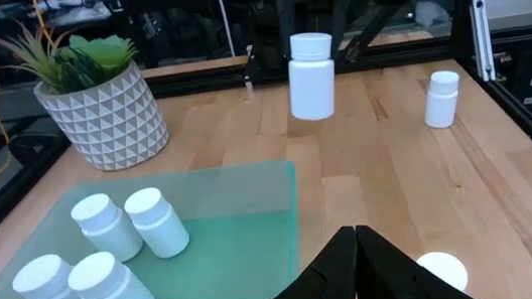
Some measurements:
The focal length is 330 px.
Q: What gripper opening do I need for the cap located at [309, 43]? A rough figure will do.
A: Around 0.03 m.
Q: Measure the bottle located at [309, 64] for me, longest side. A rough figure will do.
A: Around 0.07 m.
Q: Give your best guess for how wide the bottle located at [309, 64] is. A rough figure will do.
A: Around 0.04 m.
